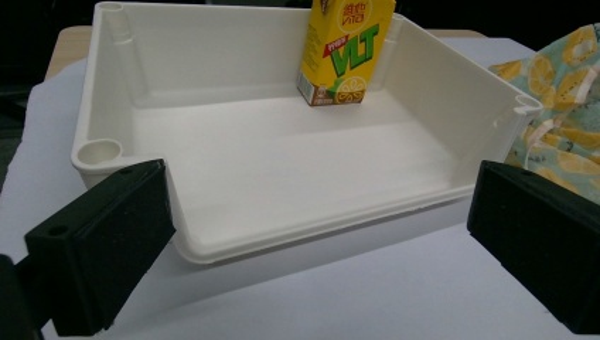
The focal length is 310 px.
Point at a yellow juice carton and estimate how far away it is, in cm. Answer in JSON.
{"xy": [348, 24], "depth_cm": 27.2}
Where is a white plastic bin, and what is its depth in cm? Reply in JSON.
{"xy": [290, 170], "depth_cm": 25.2}
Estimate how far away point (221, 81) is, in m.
0.311
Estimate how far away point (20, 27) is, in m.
1.133
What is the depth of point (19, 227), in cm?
18.3
